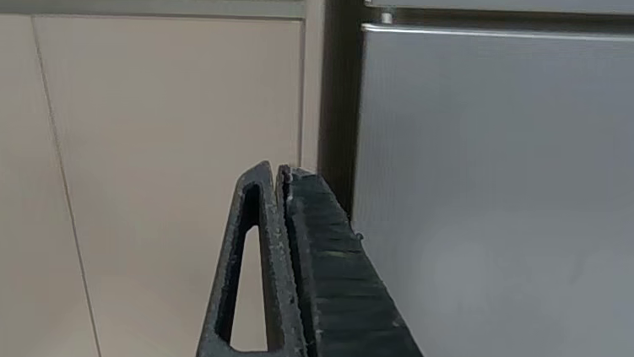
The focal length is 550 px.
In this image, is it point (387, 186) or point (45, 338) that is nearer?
point (387, 186)

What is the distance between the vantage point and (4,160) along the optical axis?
67.4 centimetres

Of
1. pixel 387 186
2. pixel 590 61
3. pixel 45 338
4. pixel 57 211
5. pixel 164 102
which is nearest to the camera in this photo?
pixel 590 61

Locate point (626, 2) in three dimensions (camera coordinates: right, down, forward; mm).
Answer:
(210, -120, 415)

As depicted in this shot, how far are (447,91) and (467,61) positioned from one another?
0.03 meters

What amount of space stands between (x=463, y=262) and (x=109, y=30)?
43.1cm

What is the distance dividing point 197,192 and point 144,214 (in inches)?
3.34

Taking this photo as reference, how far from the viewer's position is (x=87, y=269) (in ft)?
2.39

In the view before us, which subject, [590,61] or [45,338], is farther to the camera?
[45,338]

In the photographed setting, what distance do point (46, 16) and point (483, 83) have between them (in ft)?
1.50

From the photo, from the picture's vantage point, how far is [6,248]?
0.74 m

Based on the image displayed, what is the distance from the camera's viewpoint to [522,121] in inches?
17.95

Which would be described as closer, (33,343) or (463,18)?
(463,18)

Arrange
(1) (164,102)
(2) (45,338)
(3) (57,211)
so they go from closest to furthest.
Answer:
(1) (164,102), (3) (57,211), (2) (45,338)

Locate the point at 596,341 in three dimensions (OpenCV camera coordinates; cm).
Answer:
(24.7, 14.7, 52.3)

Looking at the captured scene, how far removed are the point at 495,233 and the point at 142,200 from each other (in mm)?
406

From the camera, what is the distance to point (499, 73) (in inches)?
17.52

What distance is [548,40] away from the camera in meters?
0.43

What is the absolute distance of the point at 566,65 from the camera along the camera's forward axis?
434 mm

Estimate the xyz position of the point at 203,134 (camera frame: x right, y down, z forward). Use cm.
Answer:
(-13.0, -4.9, 60.7)

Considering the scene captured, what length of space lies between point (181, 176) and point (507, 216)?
35.4 cm

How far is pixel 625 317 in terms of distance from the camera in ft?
1.67

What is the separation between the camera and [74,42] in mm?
584
